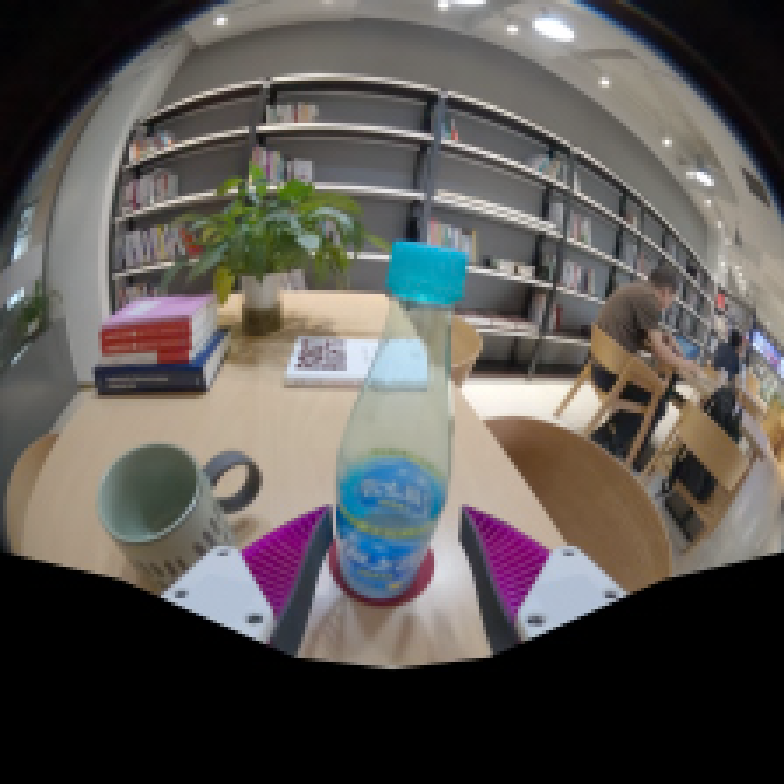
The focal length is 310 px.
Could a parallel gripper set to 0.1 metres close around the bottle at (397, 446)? Yes
